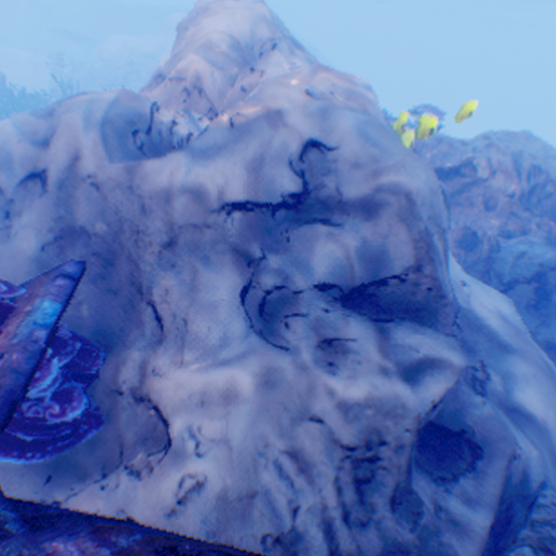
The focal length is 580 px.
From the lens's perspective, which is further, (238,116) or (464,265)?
(464,265)

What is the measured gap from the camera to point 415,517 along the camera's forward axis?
5.08 meters

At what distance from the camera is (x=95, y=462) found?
5055 mm

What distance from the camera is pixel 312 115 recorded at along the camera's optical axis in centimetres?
620

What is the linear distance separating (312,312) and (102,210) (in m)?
2.75

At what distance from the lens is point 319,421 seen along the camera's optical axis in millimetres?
4828

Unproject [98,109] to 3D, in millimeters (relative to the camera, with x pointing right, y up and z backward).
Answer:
(-2166, 1992, -6805)

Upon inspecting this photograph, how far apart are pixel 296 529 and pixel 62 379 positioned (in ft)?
8.00

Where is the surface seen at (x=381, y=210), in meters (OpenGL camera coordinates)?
(0.97, 0.64, -5.79)

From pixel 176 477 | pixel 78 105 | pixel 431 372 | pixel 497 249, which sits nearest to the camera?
pixel 176 477

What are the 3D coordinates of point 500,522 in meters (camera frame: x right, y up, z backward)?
(2.19, -2.46, -5.95)

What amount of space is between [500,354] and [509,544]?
3581 millimetres

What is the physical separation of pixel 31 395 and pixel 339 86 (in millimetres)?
5470

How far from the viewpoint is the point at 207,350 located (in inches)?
199

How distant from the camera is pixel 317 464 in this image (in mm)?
4739

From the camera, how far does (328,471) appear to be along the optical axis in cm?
476

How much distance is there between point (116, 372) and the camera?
542 centimetres

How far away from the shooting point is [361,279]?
5758mm

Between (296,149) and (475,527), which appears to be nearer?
(475,527)

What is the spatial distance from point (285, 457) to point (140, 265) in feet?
7.81

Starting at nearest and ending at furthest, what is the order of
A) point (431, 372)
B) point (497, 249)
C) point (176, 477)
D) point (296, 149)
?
1. point (176, 477)
2. point (431, 372)
3. point (296, 149)
4. point (497, 249)

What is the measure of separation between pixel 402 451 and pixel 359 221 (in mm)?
2191

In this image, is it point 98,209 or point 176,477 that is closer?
point 176,477
